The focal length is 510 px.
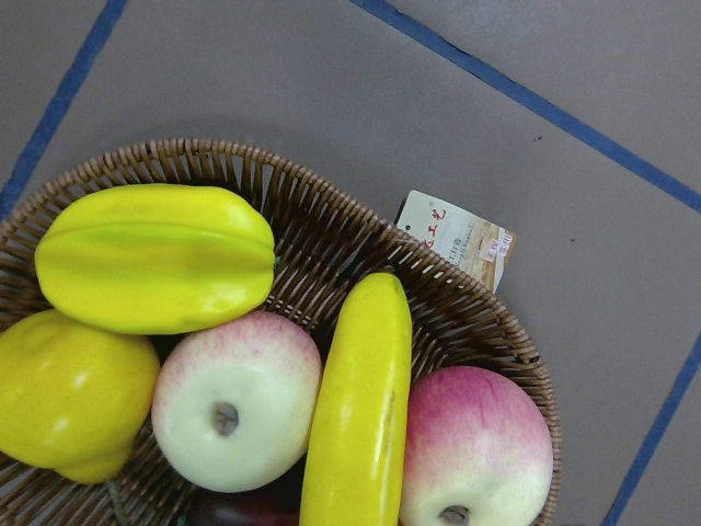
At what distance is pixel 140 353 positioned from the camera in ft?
0.736

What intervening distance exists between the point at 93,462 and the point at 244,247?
118 millimetres

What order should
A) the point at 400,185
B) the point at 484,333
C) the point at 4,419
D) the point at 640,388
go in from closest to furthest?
the point at 4,419, the point at 484,333, the point at 400,185, the point at 640,388

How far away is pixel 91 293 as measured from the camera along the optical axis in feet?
0.689

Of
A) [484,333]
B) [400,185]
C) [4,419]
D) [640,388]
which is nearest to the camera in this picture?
[4,419]

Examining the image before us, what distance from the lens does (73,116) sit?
27.2 cm

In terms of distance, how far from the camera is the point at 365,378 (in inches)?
8.39

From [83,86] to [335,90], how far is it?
136mm

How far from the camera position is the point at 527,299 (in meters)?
0.306

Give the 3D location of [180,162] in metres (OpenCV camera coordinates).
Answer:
(-0.082, -0.047, 0.241)

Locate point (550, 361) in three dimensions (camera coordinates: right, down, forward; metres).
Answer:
(0.121, 0.061, 0.309)

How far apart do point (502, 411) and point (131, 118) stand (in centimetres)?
24.1

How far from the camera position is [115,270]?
209 mm

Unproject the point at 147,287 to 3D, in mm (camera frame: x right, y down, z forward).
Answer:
(-86, 11, 213)

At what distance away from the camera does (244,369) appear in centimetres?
20.9

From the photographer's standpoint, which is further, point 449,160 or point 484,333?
point 449,160

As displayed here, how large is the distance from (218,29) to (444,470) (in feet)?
0.827

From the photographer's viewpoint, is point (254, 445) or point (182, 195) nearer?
point (254, 445)

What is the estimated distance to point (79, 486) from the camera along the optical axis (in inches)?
10.32

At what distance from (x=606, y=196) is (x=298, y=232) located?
18.9cm

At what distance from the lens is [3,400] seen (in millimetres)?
202

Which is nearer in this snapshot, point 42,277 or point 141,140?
point 42,277

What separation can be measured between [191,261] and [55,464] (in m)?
0.103
